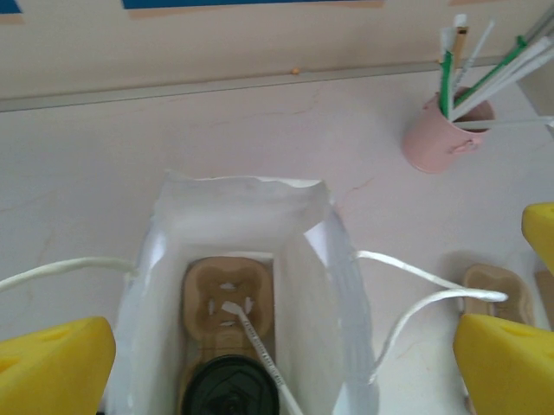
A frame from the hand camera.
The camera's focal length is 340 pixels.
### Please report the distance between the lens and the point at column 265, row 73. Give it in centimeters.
Estimated at 64.2 cm.

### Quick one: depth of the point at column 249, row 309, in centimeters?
Estimated at 44.3 cm.

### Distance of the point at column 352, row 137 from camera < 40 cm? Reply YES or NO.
NO

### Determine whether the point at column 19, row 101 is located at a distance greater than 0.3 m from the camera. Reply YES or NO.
YES

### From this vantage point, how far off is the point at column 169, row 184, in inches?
The camera is 8.8 in from the point at column 169, row 184.

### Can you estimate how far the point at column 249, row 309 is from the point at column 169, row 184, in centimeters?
It's about 26.7 cm.

